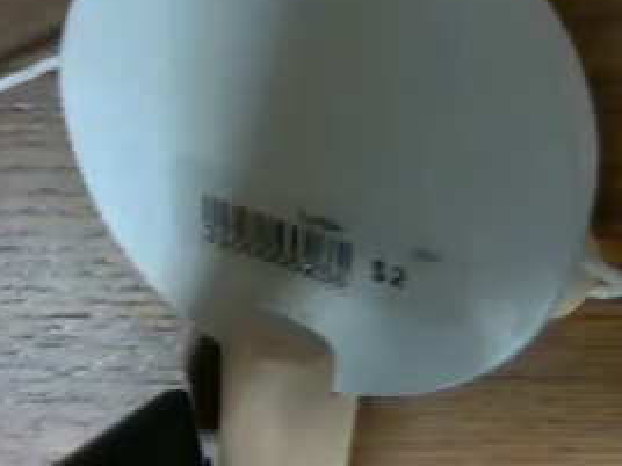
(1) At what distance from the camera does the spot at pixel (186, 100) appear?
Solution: 7.1 cm
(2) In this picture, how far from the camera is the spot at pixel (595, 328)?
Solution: 8.9 cm
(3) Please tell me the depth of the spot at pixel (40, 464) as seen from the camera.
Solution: 12.1 cm
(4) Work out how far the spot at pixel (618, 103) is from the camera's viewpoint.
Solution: 7.5 cm
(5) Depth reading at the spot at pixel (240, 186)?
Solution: 7.3 cm
